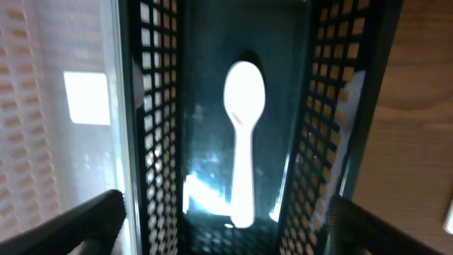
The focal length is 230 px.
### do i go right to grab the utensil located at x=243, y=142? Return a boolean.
True

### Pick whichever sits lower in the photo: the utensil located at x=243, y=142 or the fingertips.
The fingertips.

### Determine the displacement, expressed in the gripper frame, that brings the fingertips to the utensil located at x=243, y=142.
Right: 0.02 m / down: 0.03 m / forward: 0.11 m.

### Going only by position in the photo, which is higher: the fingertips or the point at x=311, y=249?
The fingertips.

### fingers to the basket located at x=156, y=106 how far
Around 0.08 m.

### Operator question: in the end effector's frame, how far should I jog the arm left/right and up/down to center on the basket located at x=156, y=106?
Left: 0.04 m / up: 0.02 m.

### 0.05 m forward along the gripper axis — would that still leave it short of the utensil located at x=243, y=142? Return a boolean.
True

